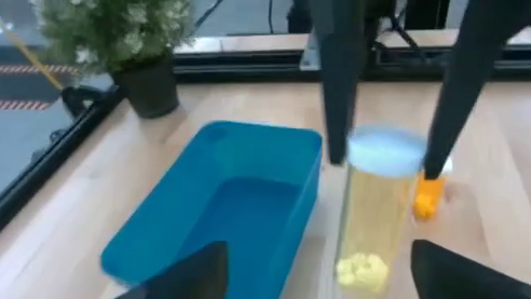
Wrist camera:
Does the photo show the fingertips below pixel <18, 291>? No.
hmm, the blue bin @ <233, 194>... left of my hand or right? Should be left.
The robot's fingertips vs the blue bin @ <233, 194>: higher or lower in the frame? In the frame, the robot's fingertips appear lower than the blue bin @ <233, 194>.
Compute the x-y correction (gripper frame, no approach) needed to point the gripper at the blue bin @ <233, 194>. Go 7.1 centimetres to the left and 7.0 centimetres down.
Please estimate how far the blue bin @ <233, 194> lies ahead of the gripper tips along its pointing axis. Estimated 25.4 centimetres.
